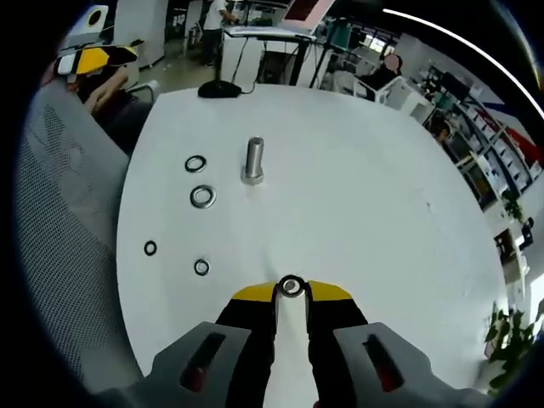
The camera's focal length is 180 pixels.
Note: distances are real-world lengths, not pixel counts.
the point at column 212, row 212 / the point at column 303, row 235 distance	0.121 meters
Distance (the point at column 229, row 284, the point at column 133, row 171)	0.240 meters
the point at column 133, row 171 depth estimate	0.217 meters
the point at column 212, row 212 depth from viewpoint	0.215 meters
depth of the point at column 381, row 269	0.221 meters
